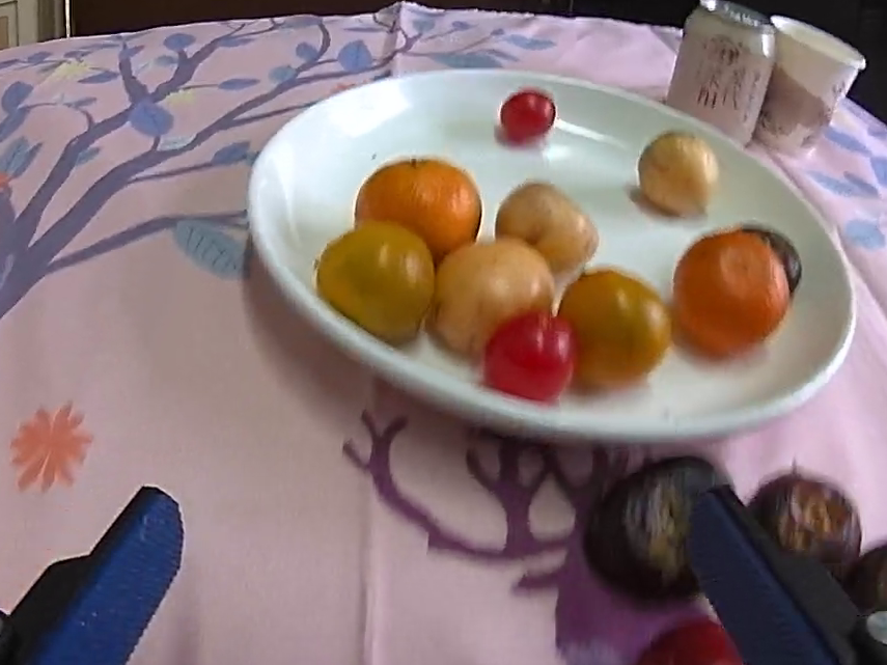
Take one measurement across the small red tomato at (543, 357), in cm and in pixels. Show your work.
Actual span: about 2.6 cm
Endpoints: (487, 343), (574, 365)
Span in pixels = sqrt((574 - 487)^2 + (365 - 343)^2) = 90 px
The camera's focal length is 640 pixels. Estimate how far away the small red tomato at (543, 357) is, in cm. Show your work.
Depth = focal length * actual span / span in pixels = 640 * 2.6 / 90 = 18.5 cm
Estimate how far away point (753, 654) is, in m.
0.08
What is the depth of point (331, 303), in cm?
19.7
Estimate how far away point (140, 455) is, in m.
0.18
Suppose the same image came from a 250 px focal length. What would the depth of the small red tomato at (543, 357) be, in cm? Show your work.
Depth = focal length * actual span / span in pixels = 250 * 2.6 / 90 = 7.2 cm
